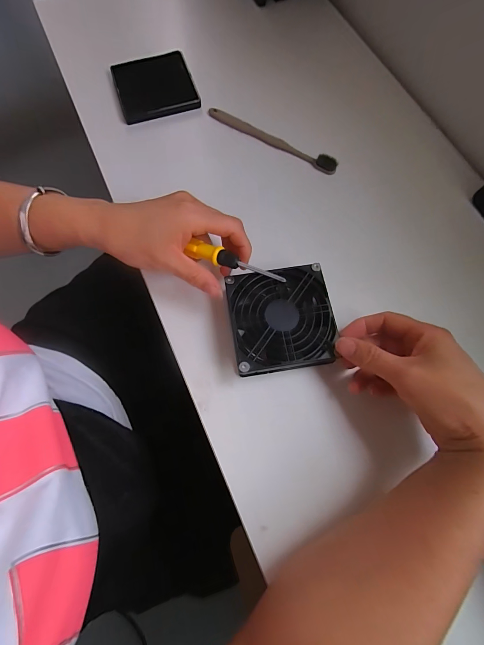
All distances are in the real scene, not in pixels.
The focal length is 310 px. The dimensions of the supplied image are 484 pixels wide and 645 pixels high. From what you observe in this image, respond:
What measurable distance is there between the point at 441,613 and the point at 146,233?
31.5 cm

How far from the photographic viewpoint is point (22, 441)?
23.0cm

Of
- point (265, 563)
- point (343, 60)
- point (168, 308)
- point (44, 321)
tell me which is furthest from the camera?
point (44, 321)

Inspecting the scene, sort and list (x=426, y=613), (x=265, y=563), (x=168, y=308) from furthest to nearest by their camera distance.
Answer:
(x=168, y=308)
(x=265, y=563)
(x=426, y=613)

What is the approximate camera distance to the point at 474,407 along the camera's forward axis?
19.8cm

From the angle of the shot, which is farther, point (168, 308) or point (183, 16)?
point (183, 16)

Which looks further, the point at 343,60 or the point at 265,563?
the point at 343,60

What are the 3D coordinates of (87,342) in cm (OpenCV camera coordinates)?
(-28.8, 3.7, 58.2)

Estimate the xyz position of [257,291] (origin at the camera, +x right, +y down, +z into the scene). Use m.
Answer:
(0.014, -0.028, 0.291)

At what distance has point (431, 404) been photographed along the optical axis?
0.696 feet

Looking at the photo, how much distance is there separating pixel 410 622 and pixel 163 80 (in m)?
0.577

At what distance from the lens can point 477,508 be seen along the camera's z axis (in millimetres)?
179

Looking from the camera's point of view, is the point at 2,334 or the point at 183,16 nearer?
the point at 2,334

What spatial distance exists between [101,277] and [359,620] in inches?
23.98

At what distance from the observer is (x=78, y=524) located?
8.60 inches

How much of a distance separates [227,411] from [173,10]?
2.065ft

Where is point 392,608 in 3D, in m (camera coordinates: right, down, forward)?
(0.084, 0.160, 0.175)

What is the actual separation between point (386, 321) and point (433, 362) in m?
0.059

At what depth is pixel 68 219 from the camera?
0.869 ft

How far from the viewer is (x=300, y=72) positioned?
0.503 metres

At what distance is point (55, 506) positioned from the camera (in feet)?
0.672

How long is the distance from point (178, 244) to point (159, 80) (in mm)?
296

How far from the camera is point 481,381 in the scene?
0.672 feet
